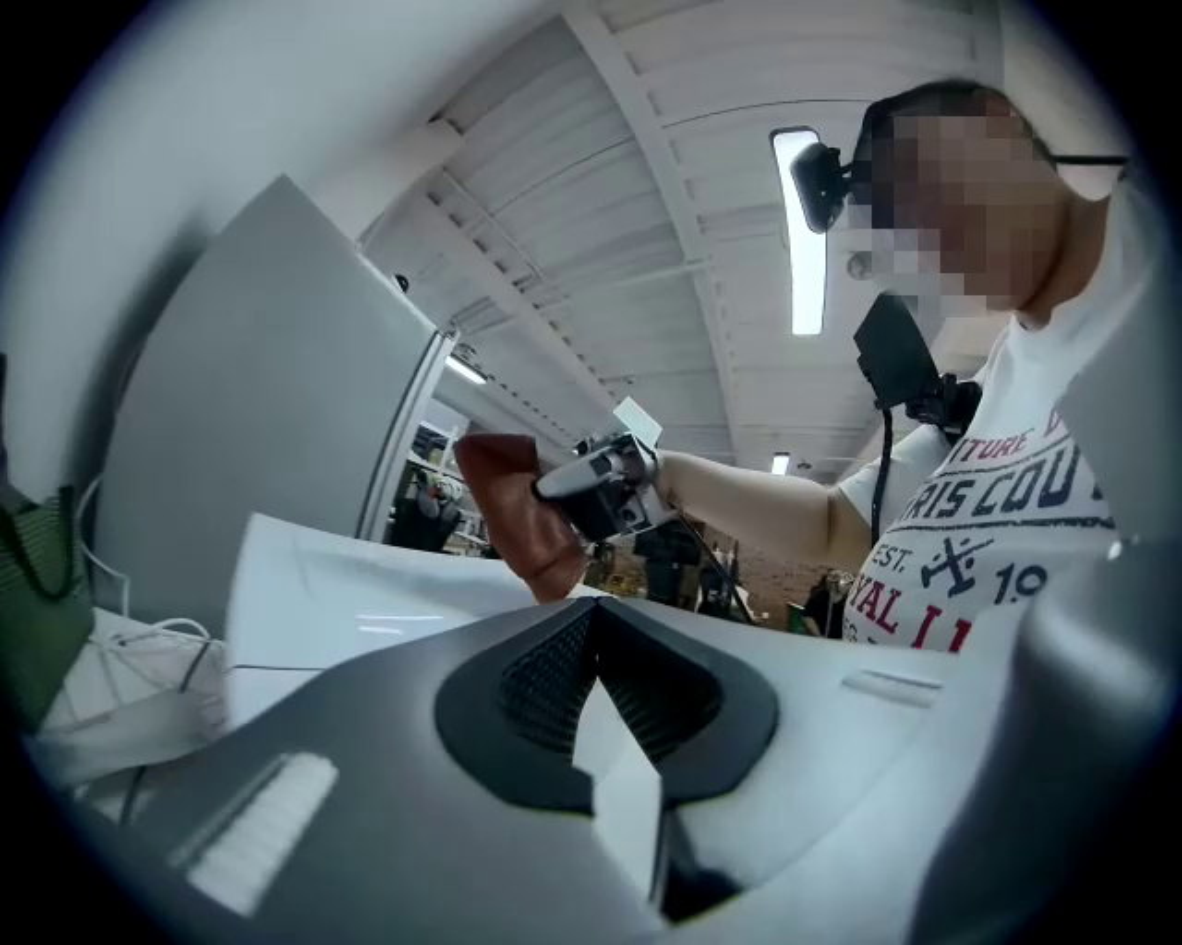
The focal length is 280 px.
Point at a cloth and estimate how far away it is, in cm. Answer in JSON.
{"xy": [530, 532], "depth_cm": 23.8}
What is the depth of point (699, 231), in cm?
124.6
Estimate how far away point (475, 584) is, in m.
0.300
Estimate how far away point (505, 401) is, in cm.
421.5
